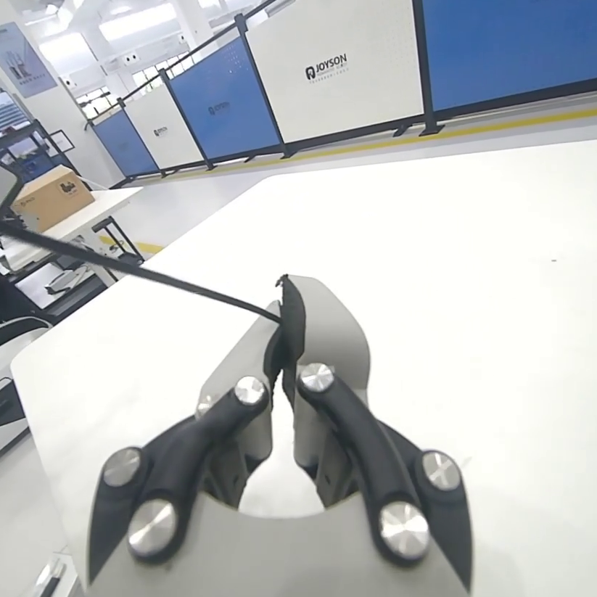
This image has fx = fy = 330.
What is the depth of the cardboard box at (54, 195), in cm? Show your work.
Physical span ≈ 28.6 cm
Edges: (21, 216), (80, 180)
Span in the image = √((80 − 21)² + (216 − 180)²) = 69 px
Depth = focal length × physical span ÷ span in the image = 330 × 28.6 ÷ 69 = 136.8 cm
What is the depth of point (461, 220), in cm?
34.0
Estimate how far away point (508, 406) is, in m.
0.189
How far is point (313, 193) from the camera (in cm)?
55.0
